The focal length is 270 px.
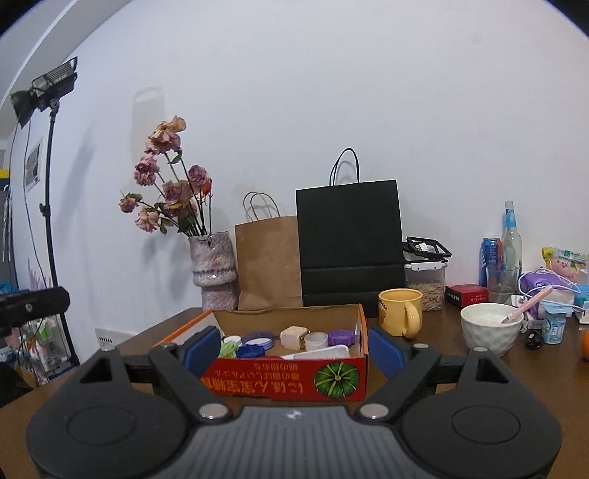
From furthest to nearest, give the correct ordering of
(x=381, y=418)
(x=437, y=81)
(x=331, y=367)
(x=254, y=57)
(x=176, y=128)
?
(x=254, y=57) → (x=437, y=81) → (x=176, y=128) → (x=331, y=367) → (x=381, y=418)

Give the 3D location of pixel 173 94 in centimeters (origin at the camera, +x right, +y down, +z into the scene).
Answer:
(-46.8, -66.1, 82.6)

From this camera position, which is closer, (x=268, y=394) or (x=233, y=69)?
(x=268, y=394)

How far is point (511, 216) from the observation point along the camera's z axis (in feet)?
1.855

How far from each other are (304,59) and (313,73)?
6.8 cm

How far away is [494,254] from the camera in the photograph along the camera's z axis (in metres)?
0.590

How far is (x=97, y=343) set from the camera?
1193 mm

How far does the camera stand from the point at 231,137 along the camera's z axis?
31.28 inches

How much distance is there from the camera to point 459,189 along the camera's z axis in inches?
25.29

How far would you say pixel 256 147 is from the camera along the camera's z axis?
2.555ft

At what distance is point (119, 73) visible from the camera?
2.905 feet

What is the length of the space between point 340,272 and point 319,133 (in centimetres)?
40.2

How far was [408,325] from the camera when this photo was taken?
466mm

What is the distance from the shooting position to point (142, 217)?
67.0 centimetres

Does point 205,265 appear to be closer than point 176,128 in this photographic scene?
No

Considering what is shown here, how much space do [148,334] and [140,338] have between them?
30 millimetres

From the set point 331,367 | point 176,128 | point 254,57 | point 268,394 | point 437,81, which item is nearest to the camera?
point 331,367

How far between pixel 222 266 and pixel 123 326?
0.741 meters

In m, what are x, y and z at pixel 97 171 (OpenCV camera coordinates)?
(-0.938, -0.449, 0.993)

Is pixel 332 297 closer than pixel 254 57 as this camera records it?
Yes

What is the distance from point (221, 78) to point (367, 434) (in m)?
1.033

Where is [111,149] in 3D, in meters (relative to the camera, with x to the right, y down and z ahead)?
(-0.831, -0.529, 0.950)

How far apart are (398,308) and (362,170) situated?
40.4cm
